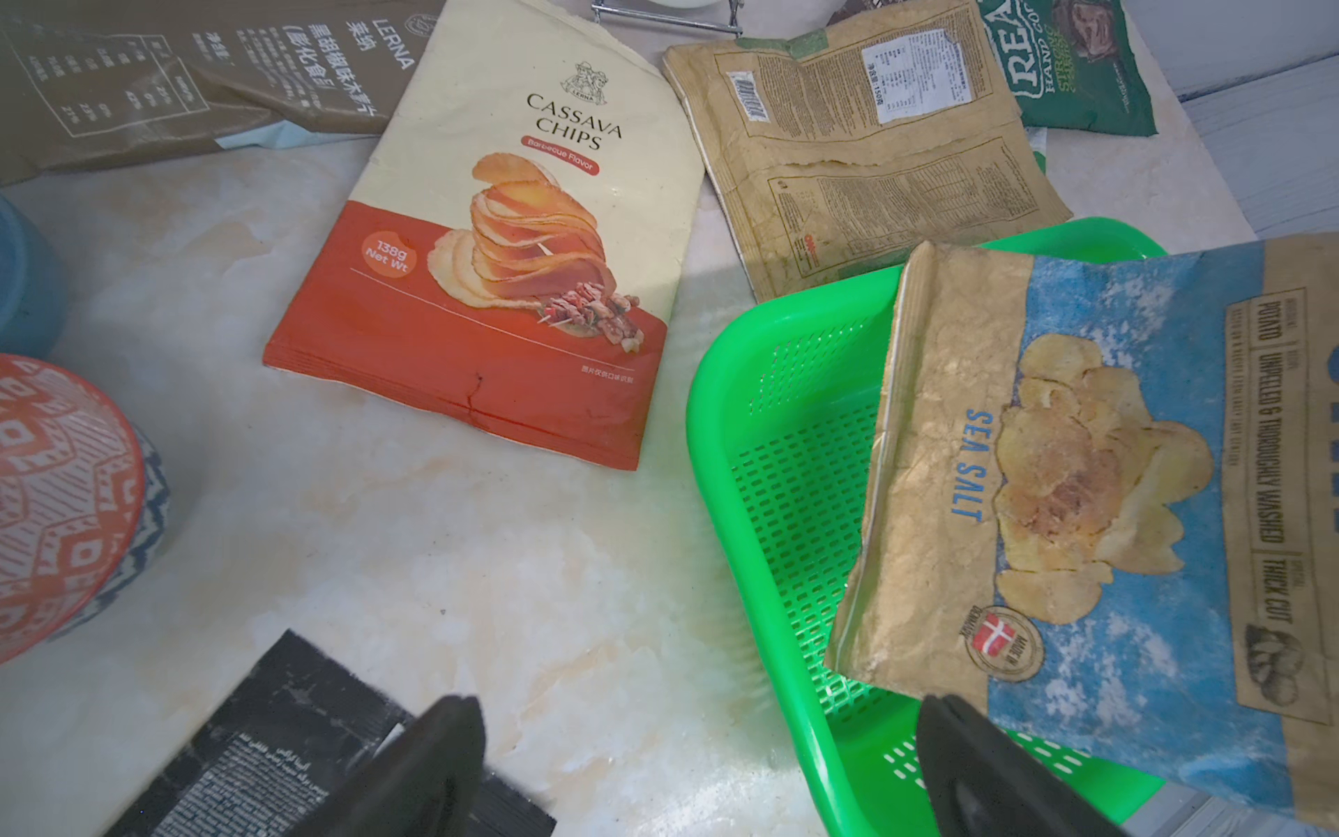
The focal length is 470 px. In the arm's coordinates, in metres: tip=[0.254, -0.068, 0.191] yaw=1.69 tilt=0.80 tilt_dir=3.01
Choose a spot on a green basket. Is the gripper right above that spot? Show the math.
Green basket: pixel (706, 434)
Where the gripper would land: (607, 635)
Offset right in the picture ≈ 0.031 m
Offset up in the picture ≈ 0.082 m
Picture right, in the arm's axes = (cos(yaw), sin(yaw)) = (cos(1.69), sin(1.69)) = (-0.119, 0.993)
Picture up, in the arm's axes = (-sin(yaw), cos(yaw)) = (-0.993, -0.119)
Move = offset right * picture right + offset up * picture up = 0.031 * (-0.119, 0.993) + 0.082 * (-0.993, -0.119) = (-0.085, 0.021) m
Target = tip + move = (0.254, -0.068) + (-0.085, 0.021) = (0.169, -0.047) m
Distance to move = sqrt((-0.085)^2 + 0.021^2) = 0.088 m
Lined up (within 0.02 m)? 0.088 >= 0.02, so no
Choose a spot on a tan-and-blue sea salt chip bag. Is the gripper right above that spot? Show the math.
Tan-and-blue sea salt chip bag: pixel (1050, 471)
Where the gripper would land: (607, 635)
Offset right in the picture ≈ 0.191 m
Offset up in the picture ≈ 0.070 m
Picture right, in the arm's axes = (cos(yaw), sin(yaw)) = (cos(1.69), sin(1.69)) = (-0.119, 0.993)
Picture up, in the arm's axes = (-sin(yaw), cos(yaw)) = (-0.993, -0.119)
Move = offset right * picture right + offset up * picture up = 0.191 * (-0.119, 0.993) + 0.070 * (-0.993, -0.119) = (-0.092, 0.181) m
Target = tip + move = (0.254, -0.068) + (-0.092, 0.181) = (0.162, 0.113) m
Distance to move = sqrt((-0.092)^2 + 0.181^2) = 0.203 m
Lined up (within 0.02 m)? 0.203 >= 0.02, so no
